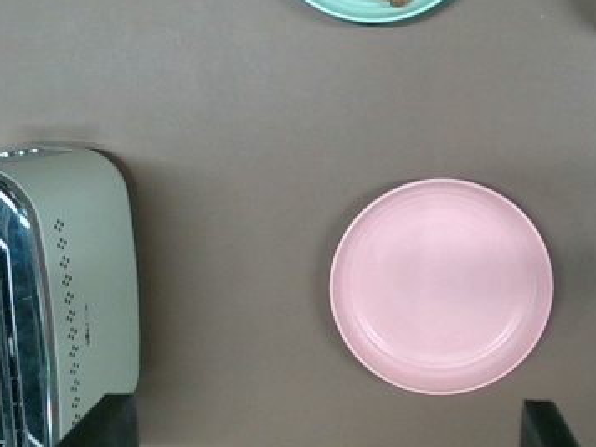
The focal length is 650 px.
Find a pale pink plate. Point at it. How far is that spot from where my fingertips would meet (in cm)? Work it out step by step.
Where the fingertips would meet: at (331, 435), depth ≈ 16.4 cm
Pale pink plate: at (442, 270), depth ≈ 59.4 cm
Forward = object depth - fingertip depth = 59.4 - 16.4 = 43.0 cm
Right of the fingertips ≈ 7.5 cm
Down from the fingertips ≈ 1.1 cm
Distance = √(forward² + right² + down²) = √(43.0² + 7.5² + 1.1²) = 43.7 cm
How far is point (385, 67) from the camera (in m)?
0.578
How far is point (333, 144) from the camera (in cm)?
58.6
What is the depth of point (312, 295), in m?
0.603
